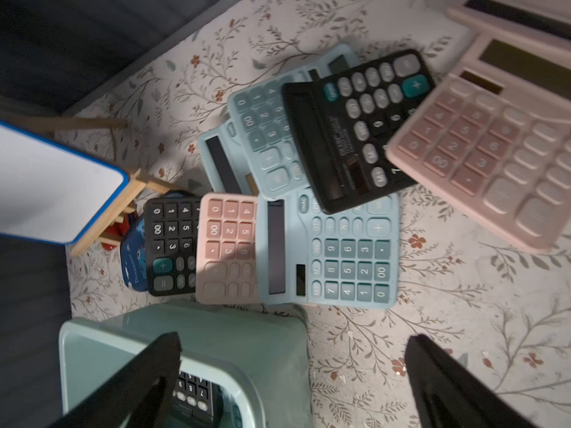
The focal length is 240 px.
**Question:** A point further along the ray from the black calculator at (347, 110) past the pink calculator at (226, 251) lies on which side of the pink calculator at (226, 251), left or right?
Options: left | right
**Answer:** left

**Question:** Is a rightward move in the image the correct choice for getting from the black calculator at (347, 110) to the pink calculator at (226, 251)?
Options: yes | no
**Answer:** no

